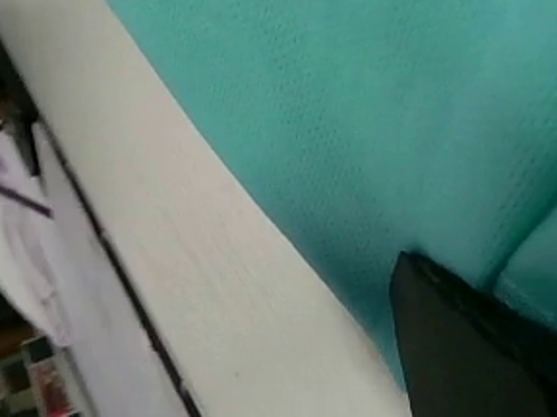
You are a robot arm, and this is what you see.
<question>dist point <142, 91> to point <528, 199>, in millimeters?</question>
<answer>Around 182mm.</answer>
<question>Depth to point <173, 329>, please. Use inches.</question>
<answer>Around 13.6in.</answer>
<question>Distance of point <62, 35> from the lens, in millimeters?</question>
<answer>About 343mm.</answer>
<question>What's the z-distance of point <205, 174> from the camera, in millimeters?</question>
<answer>239mm, roughly.</answer>
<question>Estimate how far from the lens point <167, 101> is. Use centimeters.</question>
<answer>24.7cm.</answer>
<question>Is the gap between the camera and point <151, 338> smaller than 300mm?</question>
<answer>Nope.</answer>
